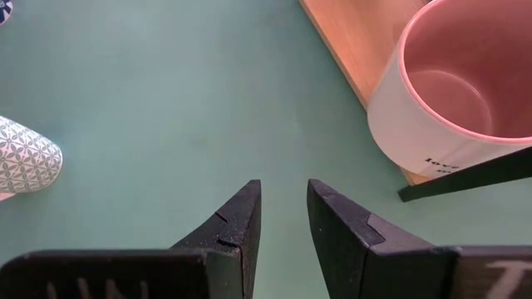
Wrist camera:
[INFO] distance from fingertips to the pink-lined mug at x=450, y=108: 18.2cm
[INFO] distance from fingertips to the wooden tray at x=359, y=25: 23.3cm
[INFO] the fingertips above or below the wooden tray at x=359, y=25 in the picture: below
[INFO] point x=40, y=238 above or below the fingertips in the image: below
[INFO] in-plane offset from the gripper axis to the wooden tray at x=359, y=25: right: 8.5cm and up: 7.7cm
